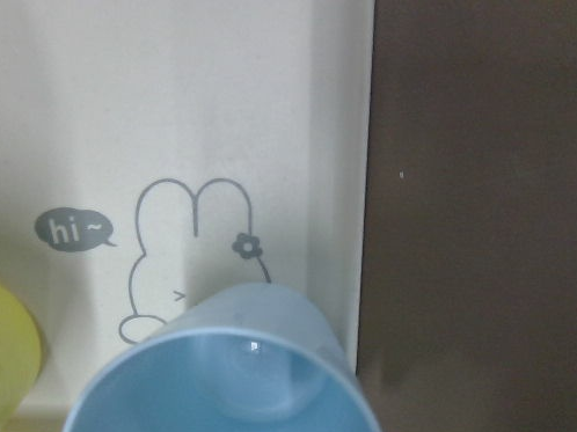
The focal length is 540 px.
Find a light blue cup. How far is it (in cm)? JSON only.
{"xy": [246, 370], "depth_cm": 20.4}
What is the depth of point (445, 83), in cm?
18.2
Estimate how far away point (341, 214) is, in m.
0.191
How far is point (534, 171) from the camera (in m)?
0.188
